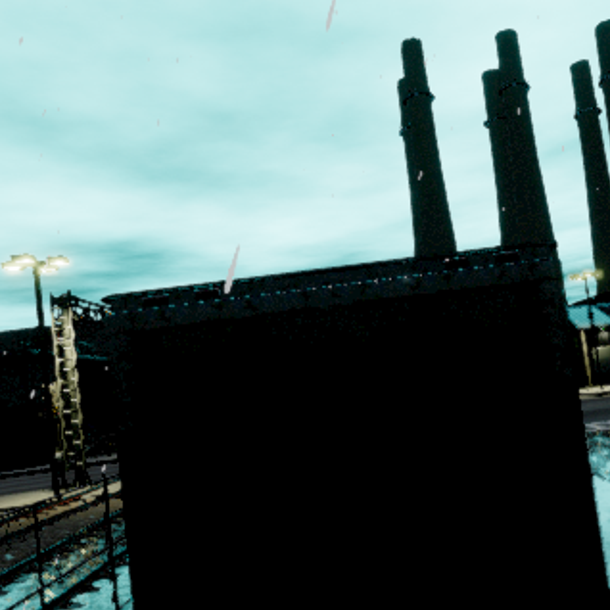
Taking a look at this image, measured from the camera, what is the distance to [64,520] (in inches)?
783

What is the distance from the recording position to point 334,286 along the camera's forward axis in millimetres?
3519

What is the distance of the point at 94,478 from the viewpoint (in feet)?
120

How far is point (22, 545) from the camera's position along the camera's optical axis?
668 inches

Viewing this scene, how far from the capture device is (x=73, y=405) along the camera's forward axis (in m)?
30.1

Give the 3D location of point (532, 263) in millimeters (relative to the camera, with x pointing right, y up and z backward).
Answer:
(1315, 229, -3371)

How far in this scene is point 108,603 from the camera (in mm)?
10432

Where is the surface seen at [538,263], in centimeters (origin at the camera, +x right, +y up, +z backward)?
(135, 23, -337)

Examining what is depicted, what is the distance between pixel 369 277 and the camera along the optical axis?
3548mm

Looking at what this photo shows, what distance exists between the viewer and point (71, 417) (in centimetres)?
3006

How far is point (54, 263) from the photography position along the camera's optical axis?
2819 centimetres
